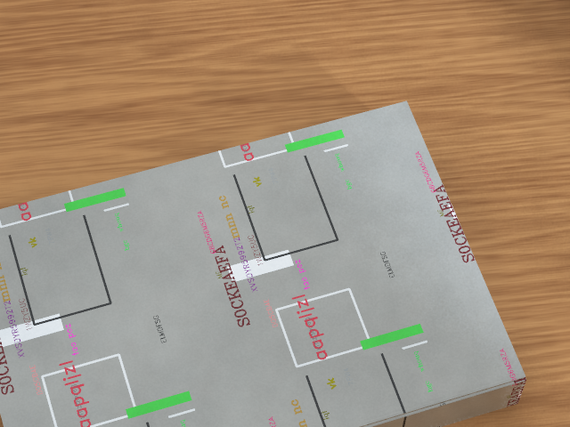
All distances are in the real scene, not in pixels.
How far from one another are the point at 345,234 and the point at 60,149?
0.432 ft

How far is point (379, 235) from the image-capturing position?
646mm

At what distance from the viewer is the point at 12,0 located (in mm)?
729

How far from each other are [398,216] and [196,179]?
0.270 feet

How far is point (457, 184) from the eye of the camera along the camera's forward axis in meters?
0.69

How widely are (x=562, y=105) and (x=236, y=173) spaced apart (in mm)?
150

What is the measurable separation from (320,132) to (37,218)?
0.12m

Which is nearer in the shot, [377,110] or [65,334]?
[65,334]

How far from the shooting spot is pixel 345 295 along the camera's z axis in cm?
63.3

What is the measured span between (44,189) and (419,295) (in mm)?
165

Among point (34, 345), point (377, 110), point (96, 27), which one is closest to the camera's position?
point (34, 345)

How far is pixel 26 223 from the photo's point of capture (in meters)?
0.65

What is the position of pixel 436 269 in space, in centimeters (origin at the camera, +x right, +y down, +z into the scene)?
(5.9, 2.2, 64.0)

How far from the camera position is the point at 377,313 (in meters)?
0.63

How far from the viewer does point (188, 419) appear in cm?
60.7

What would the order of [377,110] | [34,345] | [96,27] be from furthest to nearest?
[96,27] → [377,110] → [34,345]

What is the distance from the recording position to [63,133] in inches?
27.36

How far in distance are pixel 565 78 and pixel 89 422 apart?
26.1 cm

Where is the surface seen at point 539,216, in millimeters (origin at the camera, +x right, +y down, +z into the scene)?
(106, 1, 679)

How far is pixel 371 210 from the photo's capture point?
0.65 m

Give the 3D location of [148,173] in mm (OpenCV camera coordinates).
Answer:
(-55, -16, 659)

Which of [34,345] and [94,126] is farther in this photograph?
[94,126]
